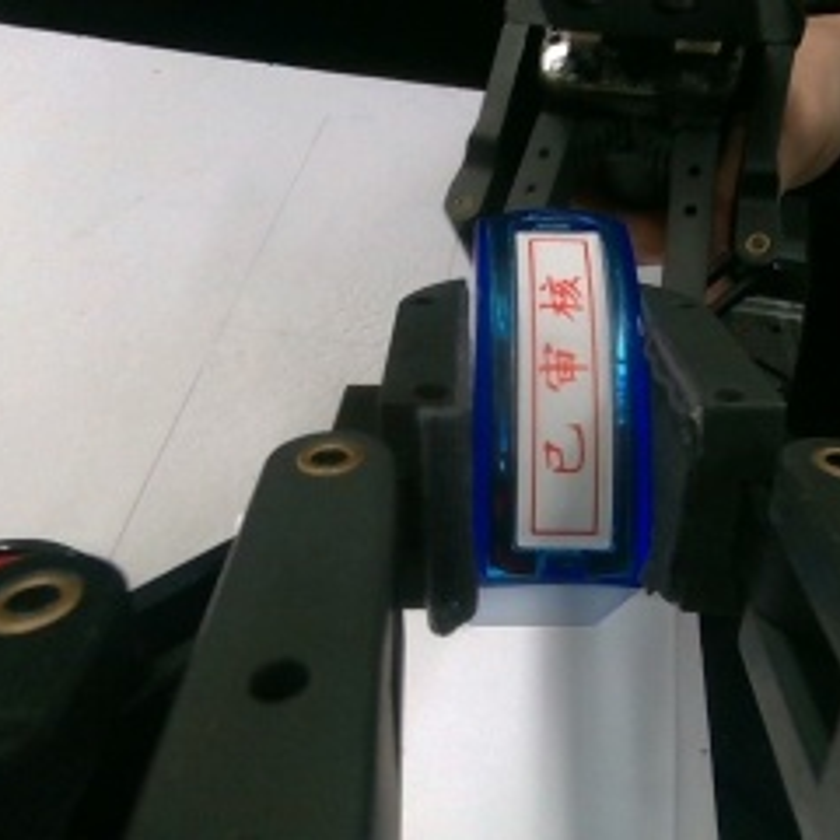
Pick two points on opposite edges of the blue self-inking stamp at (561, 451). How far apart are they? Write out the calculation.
Actual size ≈ 6.0 cm
Edge pixels: (561, 211), (561, 621)
Size in the image = 621 - 211 = 410 px
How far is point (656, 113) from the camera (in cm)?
18.8
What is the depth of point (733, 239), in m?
0.174
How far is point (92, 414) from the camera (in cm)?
29.1
